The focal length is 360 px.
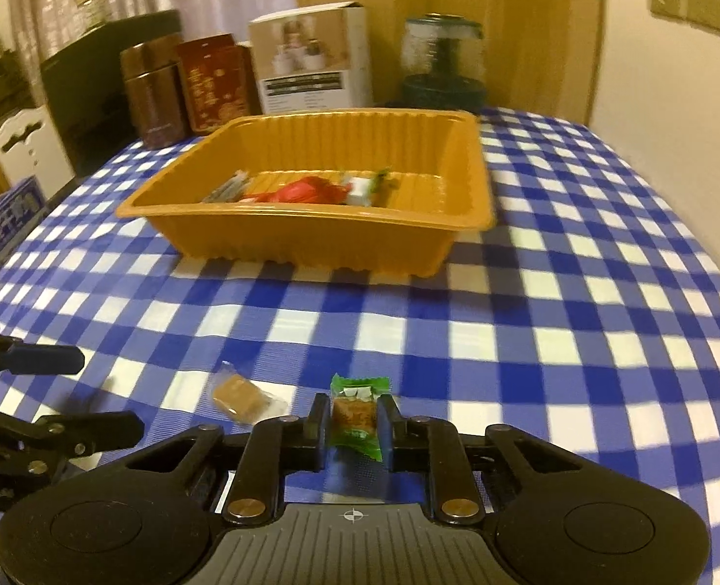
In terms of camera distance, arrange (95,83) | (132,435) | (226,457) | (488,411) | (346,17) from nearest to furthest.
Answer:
(226,457) → (132,435) → (488,411) → (346,17) → (95,83)

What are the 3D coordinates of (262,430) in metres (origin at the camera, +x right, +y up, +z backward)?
(-0.024, -0.034, -0.084)

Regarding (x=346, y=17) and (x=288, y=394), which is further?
(x=346, y=17)

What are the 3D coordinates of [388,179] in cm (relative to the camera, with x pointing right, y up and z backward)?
(2.9, 11.5, -35.8)

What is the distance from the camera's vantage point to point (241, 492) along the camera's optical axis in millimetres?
58

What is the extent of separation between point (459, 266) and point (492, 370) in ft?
0.297

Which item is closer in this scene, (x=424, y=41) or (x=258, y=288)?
(x=258, y=288)

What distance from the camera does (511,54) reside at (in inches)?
18.65

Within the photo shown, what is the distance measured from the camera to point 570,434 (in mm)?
159

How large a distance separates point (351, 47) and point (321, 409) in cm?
45.5

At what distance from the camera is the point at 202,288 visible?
10.27 inches

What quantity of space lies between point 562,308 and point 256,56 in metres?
0.471

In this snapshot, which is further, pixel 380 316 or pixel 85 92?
pixel 85 92

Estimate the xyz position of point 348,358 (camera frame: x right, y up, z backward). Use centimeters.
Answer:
(-0.6, -3.8, -20.6)

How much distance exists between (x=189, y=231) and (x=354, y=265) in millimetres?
128

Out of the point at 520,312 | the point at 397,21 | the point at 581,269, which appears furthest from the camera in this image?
the point at 397,21

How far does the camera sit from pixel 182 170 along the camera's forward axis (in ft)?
0.985

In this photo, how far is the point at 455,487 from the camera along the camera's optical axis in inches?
2.40

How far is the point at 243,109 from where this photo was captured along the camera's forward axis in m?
0.495

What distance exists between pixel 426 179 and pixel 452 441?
317mm

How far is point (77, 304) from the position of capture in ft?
0.841

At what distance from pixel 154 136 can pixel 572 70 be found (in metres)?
0.721

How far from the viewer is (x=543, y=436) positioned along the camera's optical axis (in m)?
0.161
